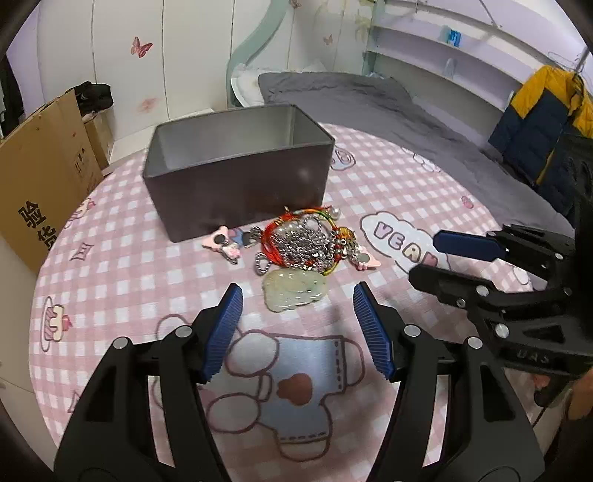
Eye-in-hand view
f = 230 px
What's the end-to-end length of the pale green pendant? Answer: 44mm
Let's figure out how wide the pale green pendant is. Answer: 27mm
What's the spatial distance between the grey tin box near (x=237, y=185) and the bench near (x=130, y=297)? Answer: 118mm
